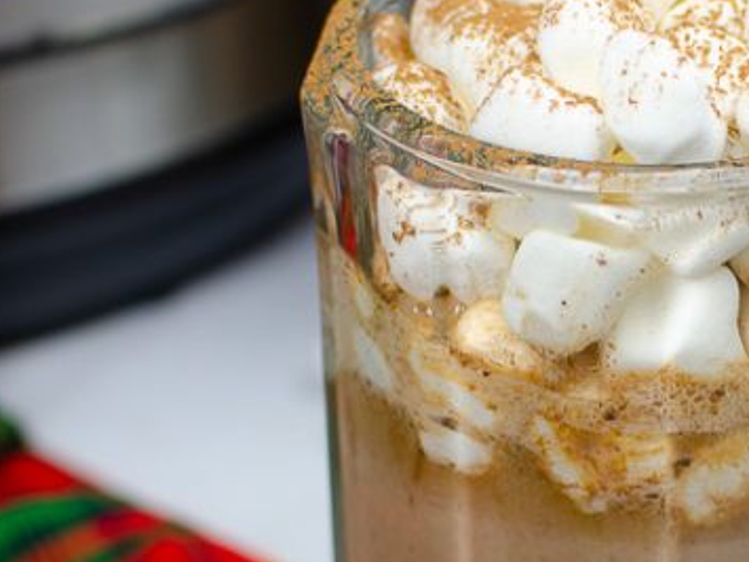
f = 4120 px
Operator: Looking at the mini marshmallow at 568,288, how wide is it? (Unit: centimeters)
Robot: 1.4 cm
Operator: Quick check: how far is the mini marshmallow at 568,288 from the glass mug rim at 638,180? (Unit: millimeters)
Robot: 15 mm
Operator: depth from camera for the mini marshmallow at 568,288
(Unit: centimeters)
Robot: 47.4 cm
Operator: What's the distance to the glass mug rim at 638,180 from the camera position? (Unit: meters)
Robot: 0.470 m
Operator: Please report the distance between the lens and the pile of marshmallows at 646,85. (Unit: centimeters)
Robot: 47.0 cm
